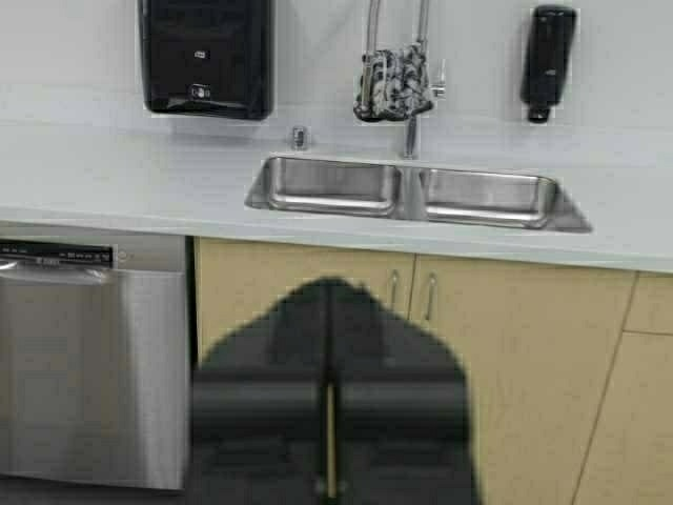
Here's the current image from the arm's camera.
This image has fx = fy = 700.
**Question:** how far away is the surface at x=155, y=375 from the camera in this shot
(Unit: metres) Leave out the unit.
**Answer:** 1.50

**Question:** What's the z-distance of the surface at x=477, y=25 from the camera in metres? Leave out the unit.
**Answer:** 1.66

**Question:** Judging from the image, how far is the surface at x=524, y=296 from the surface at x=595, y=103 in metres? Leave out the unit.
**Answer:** 0.64

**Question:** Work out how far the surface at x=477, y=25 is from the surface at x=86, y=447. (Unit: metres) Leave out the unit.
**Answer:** 1.35

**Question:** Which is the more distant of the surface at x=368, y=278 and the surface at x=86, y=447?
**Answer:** surface at x=86, y=447

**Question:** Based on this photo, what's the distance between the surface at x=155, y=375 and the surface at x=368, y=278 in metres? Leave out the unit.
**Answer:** 0.52

